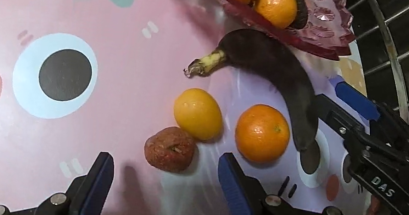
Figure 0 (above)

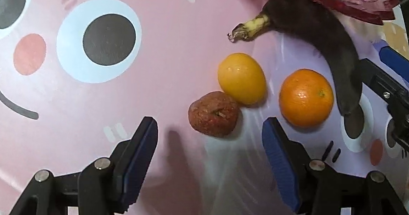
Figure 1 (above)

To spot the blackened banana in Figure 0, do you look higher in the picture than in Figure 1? no
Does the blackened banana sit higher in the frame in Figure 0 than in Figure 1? no
